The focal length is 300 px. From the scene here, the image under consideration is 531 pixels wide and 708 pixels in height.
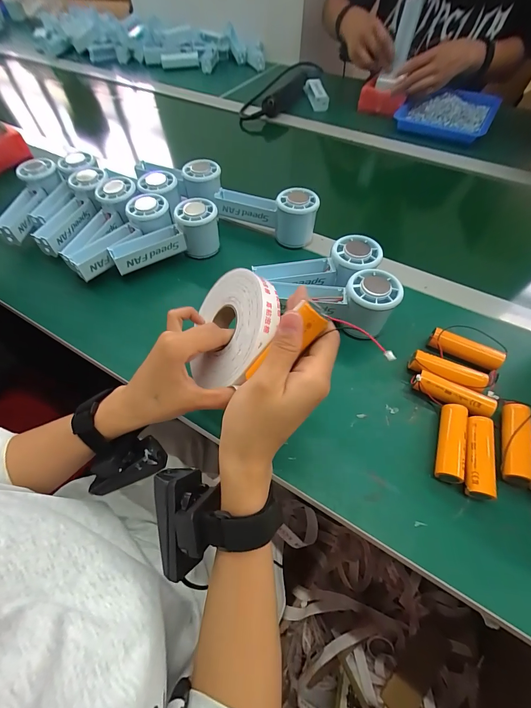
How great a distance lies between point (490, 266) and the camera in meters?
0.71

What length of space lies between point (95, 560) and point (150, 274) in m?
0.34

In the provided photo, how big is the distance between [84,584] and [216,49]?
3.971 feet

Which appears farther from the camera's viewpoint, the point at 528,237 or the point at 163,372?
the point at 528,237

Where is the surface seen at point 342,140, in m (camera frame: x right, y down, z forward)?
(0.157, -0.440, 0.660)

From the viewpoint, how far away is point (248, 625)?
0.642ft

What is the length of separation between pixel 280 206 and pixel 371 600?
806 mm

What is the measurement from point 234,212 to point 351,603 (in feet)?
2.49

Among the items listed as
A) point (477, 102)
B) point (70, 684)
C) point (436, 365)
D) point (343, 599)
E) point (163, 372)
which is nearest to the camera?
point (70, 684)

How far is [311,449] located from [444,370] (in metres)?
0.16

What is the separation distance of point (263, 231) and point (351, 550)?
0.64 metres

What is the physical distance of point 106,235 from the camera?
1.352ft

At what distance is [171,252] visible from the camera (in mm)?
421

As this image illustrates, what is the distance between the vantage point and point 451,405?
0.979 ft

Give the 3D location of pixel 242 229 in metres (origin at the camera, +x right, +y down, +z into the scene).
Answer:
(-0.038, -0.190, 0.477)

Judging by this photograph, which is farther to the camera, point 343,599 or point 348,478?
point 343,599

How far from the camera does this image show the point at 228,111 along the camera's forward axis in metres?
0.74

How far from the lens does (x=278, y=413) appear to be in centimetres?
18.5

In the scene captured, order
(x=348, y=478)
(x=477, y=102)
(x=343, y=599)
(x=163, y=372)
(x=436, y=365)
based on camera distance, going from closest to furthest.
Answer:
(x=163, y=372)
(x=348, y=478)
(x=436, y=365)
(x=343, y=599)
(x=477, y=102)

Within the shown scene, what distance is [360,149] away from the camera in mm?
681

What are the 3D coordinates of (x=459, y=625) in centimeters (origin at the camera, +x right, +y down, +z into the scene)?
(37.7, 53.2, 58.1)

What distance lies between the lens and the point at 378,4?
0.79m

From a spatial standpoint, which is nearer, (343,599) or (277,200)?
(277,200)
